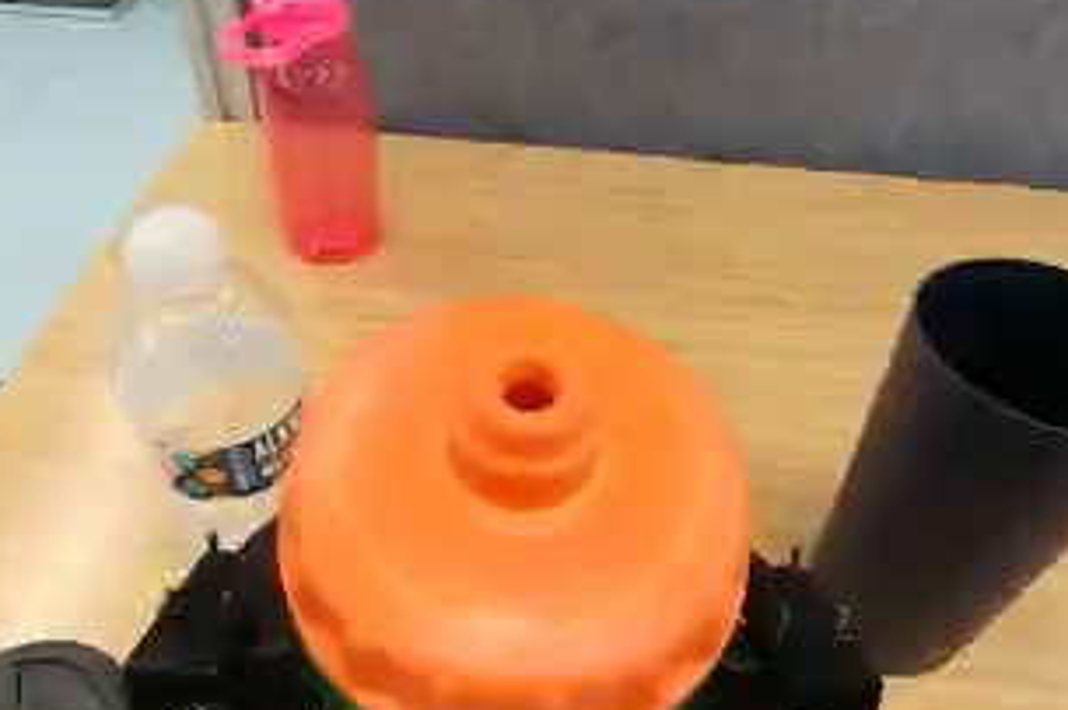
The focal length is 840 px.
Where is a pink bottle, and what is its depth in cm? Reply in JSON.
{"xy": [295, 43], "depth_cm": 44.0}
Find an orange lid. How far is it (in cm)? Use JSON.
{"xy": [512, 550], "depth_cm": 10.4}
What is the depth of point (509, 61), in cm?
64.6
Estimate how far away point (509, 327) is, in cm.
12.4
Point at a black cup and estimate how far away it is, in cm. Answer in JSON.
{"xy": [1041, 389], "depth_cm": 31.6}
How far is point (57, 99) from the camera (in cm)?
210.6
